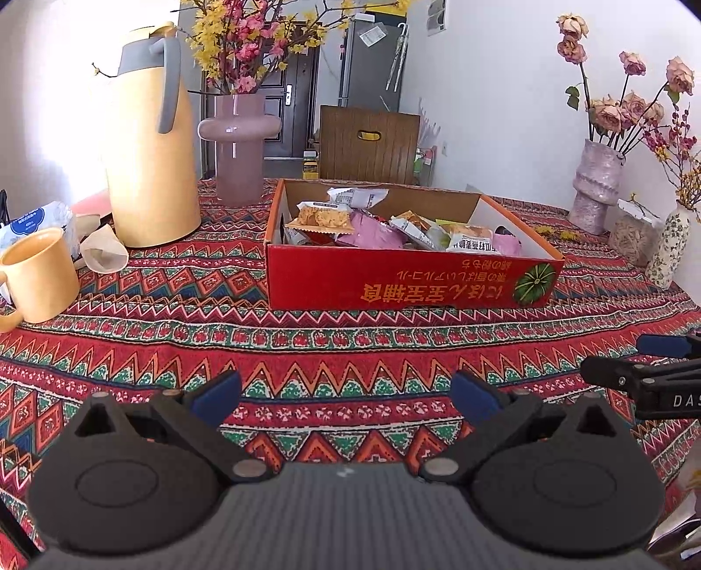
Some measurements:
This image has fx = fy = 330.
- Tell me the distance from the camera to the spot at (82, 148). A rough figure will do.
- 2.0 meters
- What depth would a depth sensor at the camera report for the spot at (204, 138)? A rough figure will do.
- 0.5 meters
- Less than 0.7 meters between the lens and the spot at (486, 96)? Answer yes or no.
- no
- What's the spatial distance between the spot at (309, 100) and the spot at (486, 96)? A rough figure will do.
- 3.6 meters
